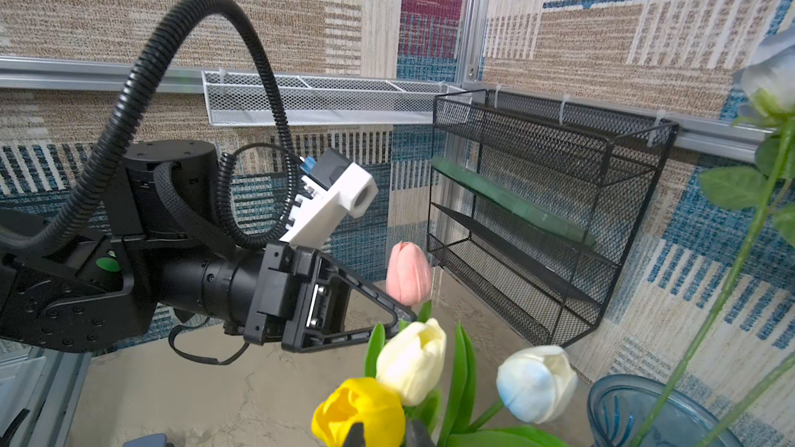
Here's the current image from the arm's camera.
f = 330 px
### Give the lateral move that would center the gripper on the small pink tulip at pixel (410, 271). (in millimeters)
15 millimetres to the right

### After a 100 millimetres push forward along its pointing axis, is the end effector still shy of the small pink tulip at pixel (410, 271)?
yes

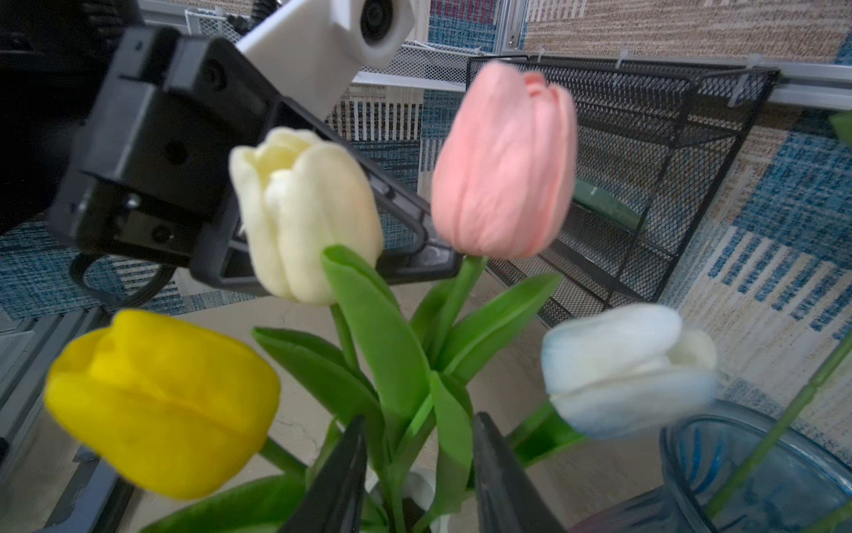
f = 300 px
### Give the lateral move that would center the gripper on the small pink tulip at pixel (507, 160). (in millimeters)
21 millimetres to the right

### After a 30 millimetres push forward along its pointing axis, is the end effector still shy of the small pink tulip at pixel (507, 160)?
no

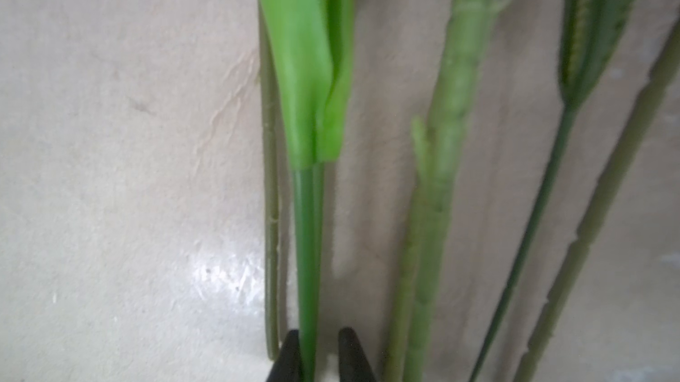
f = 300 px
### Give the lateral move that would center the gripper on the long green stem at pixel (640, 121). (in millimeters)
84 millimetres to the right

